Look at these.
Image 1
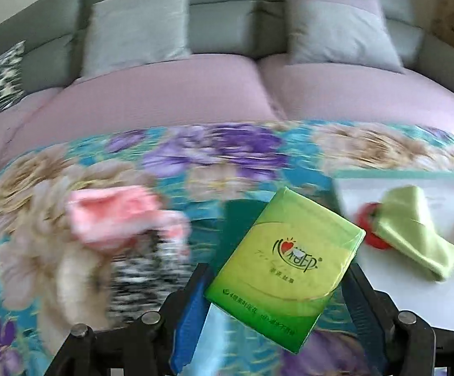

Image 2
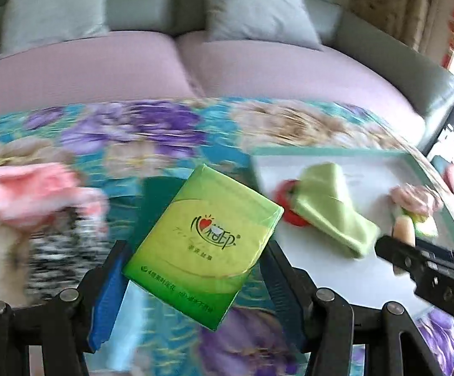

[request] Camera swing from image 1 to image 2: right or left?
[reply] Right.
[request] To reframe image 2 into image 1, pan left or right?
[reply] Left.
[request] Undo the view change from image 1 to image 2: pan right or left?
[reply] Left.
